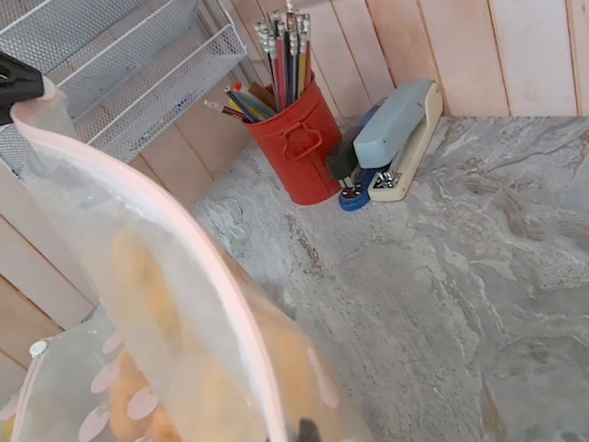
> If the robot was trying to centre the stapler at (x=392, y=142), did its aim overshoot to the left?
yes
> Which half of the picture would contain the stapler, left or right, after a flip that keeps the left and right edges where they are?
right
